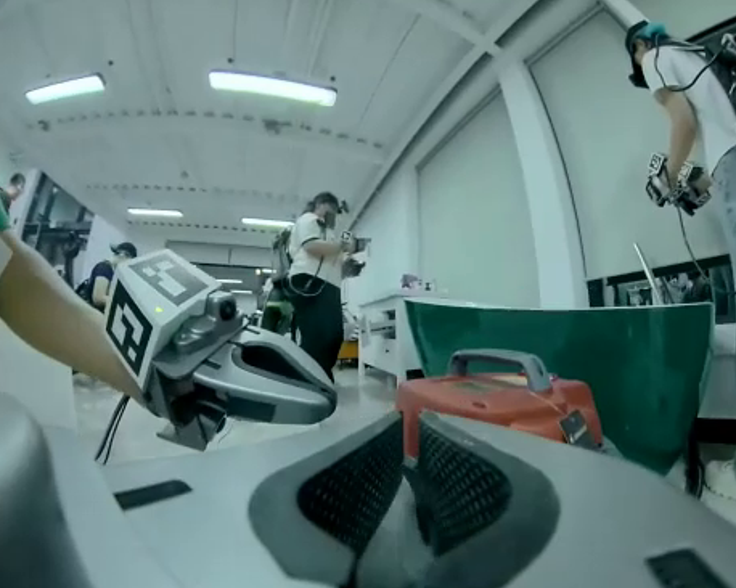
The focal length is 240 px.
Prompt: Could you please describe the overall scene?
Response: The scene is a large white room with bright rectangular ceiling lights and pale coverings along the right-hand wall. A grey gripper fills the foreground, with a red case and a dark green panel beyond it, while an arm on the left bears a similar device with black-and-white markers. Several people stand around the room, some of them wearing headgear and carrying equipment.

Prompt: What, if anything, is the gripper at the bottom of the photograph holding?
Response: The gripper does not appear to be holding anything.

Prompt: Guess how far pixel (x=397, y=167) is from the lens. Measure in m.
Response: 3.1

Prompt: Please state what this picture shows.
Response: The picture shows a wide-angle view of a bright indoor workspace in which people are wearing or handling marker-covered devices near a red case and a green panel.

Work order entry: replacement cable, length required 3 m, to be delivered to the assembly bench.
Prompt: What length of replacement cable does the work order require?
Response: 3 m

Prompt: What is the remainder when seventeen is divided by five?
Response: The remainder is two.

